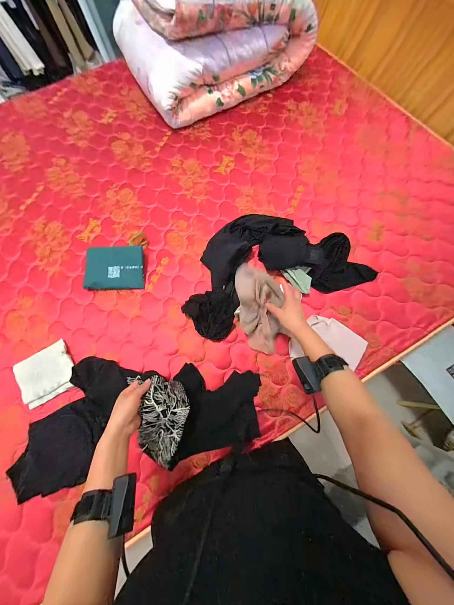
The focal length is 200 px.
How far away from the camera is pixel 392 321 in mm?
659

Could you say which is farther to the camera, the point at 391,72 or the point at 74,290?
the point at 391,72

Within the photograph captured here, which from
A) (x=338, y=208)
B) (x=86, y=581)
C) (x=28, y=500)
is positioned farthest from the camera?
(x=338, y=208)

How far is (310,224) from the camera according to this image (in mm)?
795

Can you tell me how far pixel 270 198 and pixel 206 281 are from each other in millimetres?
447

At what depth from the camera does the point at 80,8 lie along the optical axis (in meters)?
1.537

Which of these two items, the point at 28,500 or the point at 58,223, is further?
the point at 58,223

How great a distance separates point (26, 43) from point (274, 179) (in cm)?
235.8

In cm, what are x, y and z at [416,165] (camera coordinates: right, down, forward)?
(79.9, -57.8, 85.5)

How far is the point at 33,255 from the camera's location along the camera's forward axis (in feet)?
2.565

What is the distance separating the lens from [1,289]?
0.755 m

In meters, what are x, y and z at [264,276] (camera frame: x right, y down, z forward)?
(0.101, -0.071, 0.550)

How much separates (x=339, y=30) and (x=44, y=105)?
5.577 ft

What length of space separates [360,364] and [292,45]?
4.414 ft

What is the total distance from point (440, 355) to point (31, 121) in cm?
239.3

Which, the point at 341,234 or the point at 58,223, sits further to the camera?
the point at 58,223

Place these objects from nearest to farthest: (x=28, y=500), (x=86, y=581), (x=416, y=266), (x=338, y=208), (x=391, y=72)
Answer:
(x=86, y=581), (x=28, y=500), (x=416, y=266), (x=338, y=208), (x=391, y=72)

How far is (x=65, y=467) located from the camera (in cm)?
57.3

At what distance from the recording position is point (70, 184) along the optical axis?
0.892 meters

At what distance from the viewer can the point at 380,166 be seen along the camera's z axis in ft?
2.863

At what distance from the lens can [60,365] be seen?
628mm

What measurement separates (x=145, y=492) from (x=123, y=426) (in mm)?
304

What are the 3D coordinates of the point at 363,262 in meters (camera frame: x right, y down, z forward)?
(0.495, -0.144, 0.733)
